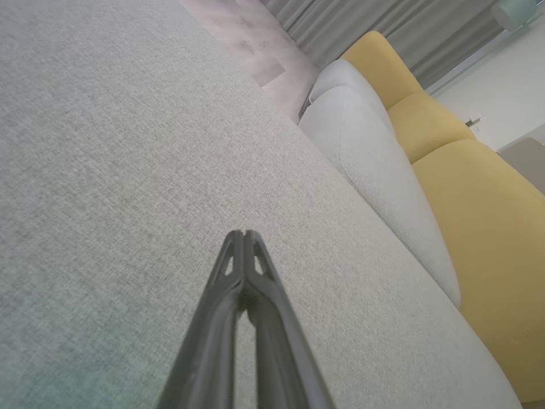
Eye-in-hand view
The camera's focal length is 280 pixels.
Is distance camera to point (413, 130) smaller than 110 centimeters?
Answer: Nope.
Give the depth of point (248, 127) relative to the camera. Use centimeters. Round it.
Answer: Depth: 27 centimeters.
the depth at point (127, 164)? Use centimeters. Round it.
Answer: Looks like 15 centimeters.
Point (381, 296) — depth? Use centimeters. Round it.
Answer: It's 27 centimeters away.
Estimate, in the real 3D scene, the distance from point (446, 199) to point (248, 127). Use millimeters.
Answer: 1198 millimeters
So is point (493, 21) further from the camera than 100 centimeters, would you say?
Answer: Yep.
